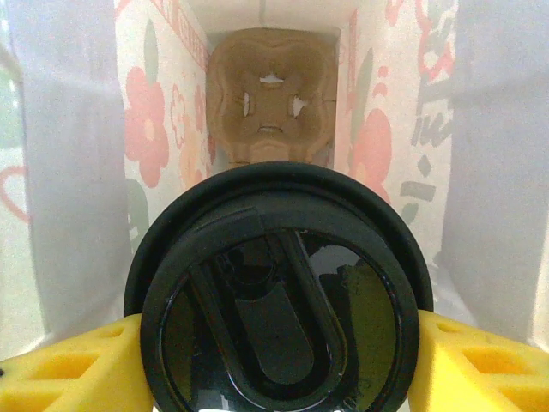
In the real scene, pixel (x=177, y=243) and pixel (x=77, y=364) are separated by 33 millimeters, point to point.
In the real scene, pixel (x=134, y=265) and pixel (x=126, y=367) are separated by 26 millimeters, point to point.
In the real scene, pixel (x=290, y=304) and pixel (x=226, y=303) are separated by 15 millimeters, point to point.
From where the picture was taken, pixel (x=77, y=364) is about 71 millimeters away.
